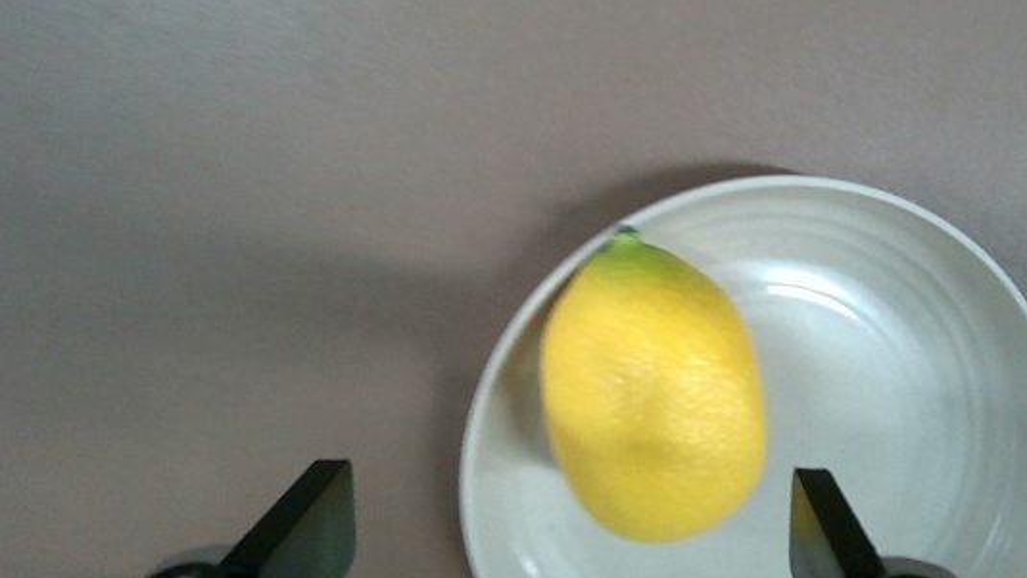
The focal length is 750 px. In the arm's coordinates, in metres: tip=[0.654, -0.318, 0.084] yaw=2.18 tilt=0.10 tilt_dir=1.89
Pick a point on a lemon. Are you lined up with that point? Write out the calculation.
Lemon: at (649, 371)
Where the gripper would land: (570, 450)
Offset right in the picture ~ 0.020 m
Offset up in the picture ~ 0.021 m
Picture right, in the arm's axes = (cos(yaw), sin(yaw)) = (cos(2.18), sin(2.18)) = (-0.572, 0.820)
Picture up, in the arm's axes = (-sin(yaw), cos(yaw)) = (-0.820, -0.572)
Move = offset right * picture right + offset up * picture up = 0.020 * (-0.572, 0.820) + 0.021 * (-0.820, -0.572) = (-0.029, 0.004) m
New position = tip + move = (0.654, -0.318) + (-0.029, 0.004) = (0.625, -0.314) m
Distance to move = sqrt((-0.029)**2 + 0.004**2) = 0.029 m
Lined up (within 0.02 m)? 0.029 >= 0.02, so no
